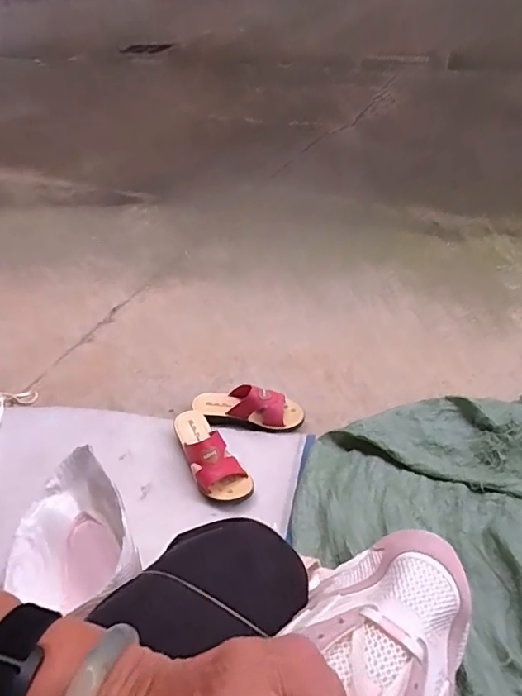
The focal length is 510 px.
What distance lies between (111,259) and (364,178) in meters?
0.99

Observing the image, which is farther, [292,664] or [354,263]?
[354,263]

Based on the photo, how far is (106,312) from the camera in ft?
4.63

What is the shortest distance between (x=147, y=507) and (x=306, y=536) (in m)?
0.30

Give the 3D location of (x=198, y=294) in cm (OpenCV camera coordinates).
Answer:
(-17.8, -15.2, 143.9)

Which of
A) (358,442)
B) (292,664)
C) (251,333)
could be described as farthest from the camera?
(251,333)

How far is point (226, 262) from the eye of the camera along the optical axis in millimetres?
1517

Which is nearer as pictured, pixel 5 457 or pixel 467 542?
pixel 467 542

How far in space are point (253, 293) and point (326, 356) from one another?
315 millimetres

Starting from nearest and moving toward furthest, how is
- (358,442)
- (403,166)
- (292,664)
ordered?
(292,664)
(358,442)
(403,166)

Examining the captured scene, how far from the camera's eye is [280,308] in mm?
1314

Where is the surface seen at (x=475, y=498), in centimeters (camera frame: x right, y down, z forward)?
(37.2, 26.0, 87.7)

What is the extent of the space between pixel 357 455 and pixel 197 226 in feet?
3.48

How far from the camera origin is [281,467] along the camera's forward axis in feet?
3.12

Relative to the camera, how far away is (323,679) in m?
0.23

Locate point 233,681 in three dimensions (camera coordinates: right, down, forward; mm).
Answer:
(-12, 145, 219)

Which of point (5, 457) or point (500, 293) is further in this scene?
point (500, 293)

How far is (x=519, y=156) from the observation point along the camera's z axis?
180.1cm

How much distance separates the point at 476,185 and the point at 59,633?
6.389 feet

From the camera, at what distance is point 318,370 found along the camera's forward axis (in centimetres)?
115.1

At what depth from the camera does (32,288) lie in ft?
5.43

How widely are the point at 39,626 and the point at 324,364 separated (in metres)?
0.94

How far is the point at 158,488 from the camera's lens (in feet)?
3.12
